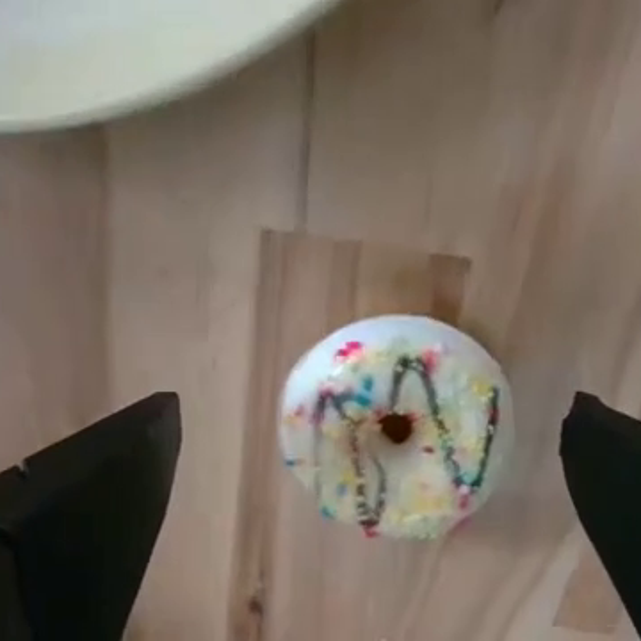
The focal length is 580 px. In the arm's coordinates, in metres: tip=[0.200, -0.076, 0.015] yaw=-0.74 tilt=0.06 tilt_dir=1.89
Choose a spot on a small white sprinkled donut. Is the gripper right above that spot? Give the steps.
Small white sprinkled donut: at (394, 428)
Where the gripper would land: (379, 417)
Error right in the image ≈ 0.003 m
Error up in the image ≈ -0.004 m
Image right, in the arm's axes = (cos(yaw), sin(yaw)) = (cos(-0.74), sin(-0.74)) = (0.738, -0.674)
Image up, in the arm's axes = (-sin(yaw), cos(yaw)) = (0.674, 0.738)
Move = error right × image right + error up × image up = 0.003 × (0.738, -0.674) + (-0.004) × (0.674, 0.738) = (0.000, -0.005) m
Target = tip + move = (0.200, -0.076) + (0.000, -0.005) = (0.200, -0.081) m
Length of the move = √(0.000² + (-0.005)²) = 0.005 m
Lined up (within 0.02 m)? 0.005 < 0.02, so yes
